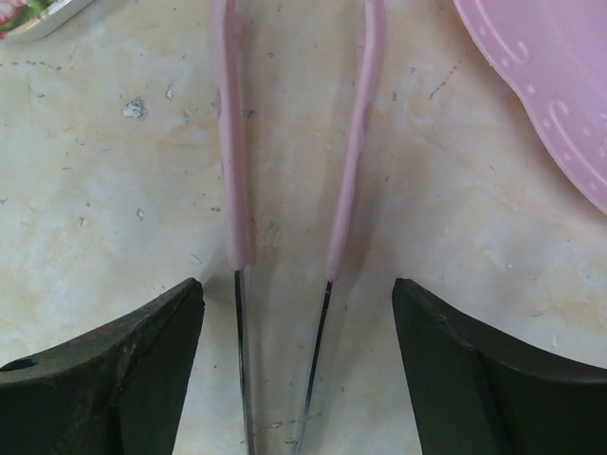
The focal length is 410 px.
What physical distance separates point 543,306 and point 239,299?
114 millimetres

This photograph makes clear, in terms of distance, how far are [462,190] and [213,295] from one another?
0.329 ft

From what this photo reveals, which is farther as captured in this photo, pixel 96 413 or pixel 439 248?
pixel 439 248

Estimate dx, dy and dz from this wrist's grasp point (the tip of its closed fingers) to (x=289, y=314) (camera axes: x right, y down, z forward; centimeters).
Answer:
(-0.4, 1.1, 0.4)

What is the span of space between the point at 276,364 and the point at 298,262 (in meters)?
0.039

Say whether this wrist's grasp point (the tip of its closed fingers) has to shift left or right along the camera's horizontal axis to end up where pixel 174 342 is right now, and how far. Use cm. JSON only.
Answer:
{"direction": "left", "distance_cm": 3.5}

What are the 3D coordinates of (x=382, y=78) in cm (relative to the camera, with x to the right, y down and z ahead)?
(2.9, -5.5, 15.1)

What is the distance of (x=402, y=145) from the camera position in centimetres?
15.1

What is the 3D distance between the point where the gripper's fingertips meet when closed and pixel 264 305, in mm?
16

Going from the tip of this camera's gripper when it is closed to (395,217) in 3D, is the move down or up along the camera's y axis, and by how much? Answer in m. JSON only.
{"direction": "up", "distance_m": 0.025}

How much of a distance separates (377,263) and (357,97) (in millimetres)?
62

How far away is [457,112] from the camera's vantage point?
150 mm

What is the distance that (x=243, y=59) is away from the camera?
152 mm

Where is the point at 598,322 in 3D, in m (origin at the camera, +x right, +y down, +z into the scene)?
(0.110, 0.036, 0.149)

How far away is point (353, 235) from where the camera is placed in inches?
5.98

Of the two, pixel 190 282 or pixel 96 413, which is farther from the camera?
pixel 190 282

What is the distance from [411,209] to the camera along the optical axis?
0.496 ft

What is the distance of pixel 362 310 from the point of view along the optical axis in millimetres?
152

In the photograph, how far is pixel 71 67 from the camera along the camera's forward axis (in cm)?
15.4

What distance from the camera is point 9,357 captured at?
0.156 m

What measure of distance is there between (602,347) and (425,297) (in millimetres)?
85

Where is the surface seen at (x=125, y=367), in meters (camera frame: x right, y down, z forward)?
(-0.037, 0.029, 0.085)

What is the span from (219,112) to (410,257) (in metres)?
0.089

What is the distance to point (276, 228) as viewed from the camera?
0.501 ft

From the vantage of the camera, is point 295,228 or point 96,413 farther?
point 295,228
